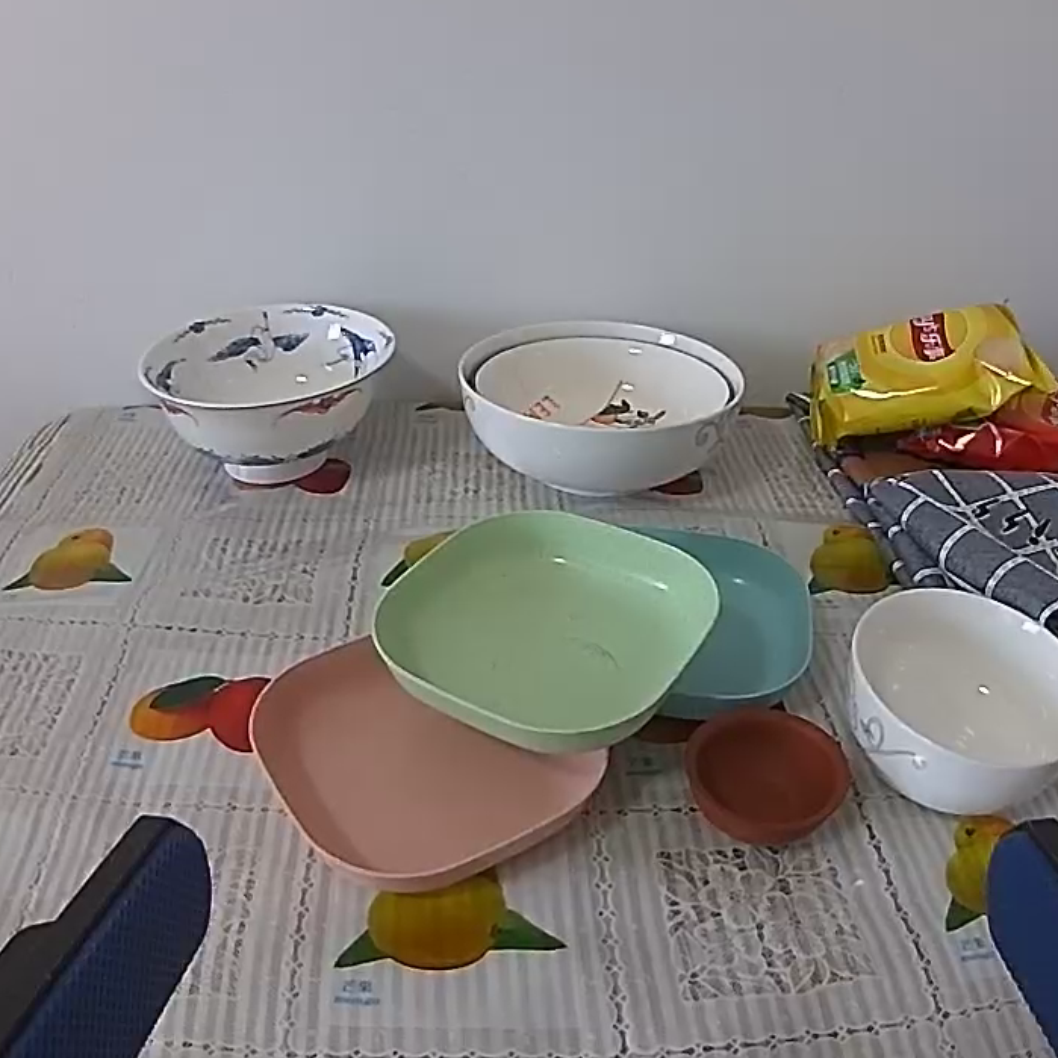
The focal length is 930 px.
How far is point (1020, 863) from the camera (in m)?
0.101
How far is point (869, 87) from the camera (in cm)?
65.2
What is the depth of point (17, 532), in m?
0.538
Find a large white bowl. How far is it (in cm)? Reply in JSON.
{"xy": [595, 460], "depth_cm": 57.1}
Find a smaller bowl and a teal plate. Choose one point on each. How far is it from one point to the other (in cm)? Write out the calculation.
Smaller bowl: pixel (771, 775), depth ≈ 40.2 cm
Teal plate: pixel (754, 653), depth ≈ 48.8 cm
Offset in the image plane ≈ 4.7 cm
Depth offset = 48.8 - 40.2 = 8.6 cm
Total distance = sqrt(offset in the image plane^2 + depth offset^2) = sqrt(4.7^2 + 8.6^2) = 9.8 cm
